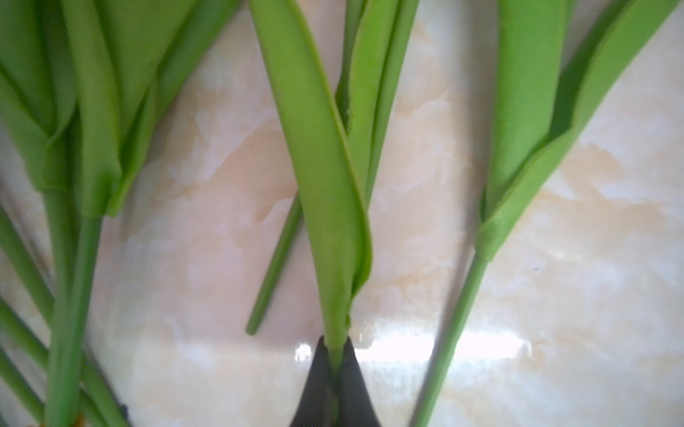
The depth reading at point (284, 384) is 4 inches.
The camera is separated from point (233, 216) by 4 inches.
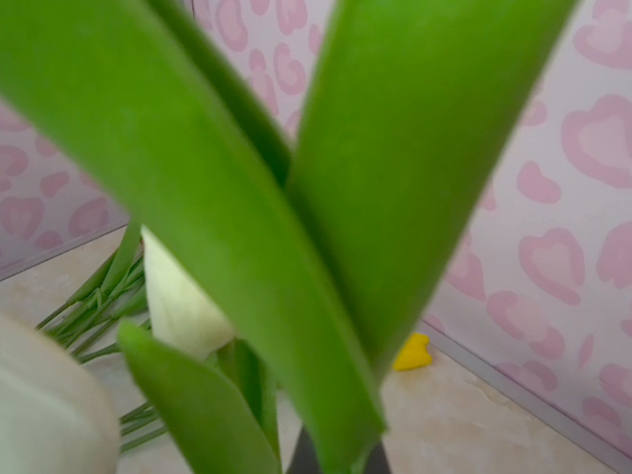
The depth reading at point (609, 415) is 17 inches.
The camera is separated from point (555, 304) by 16 inches.
